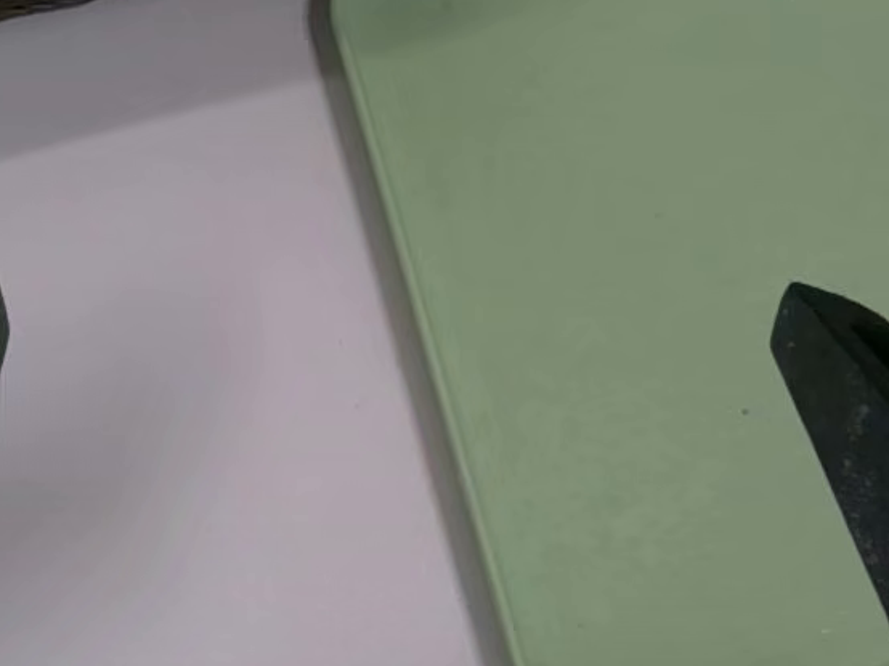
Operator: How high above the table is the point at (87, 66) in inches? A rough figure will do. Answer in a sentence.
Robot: It's 0 inches up.
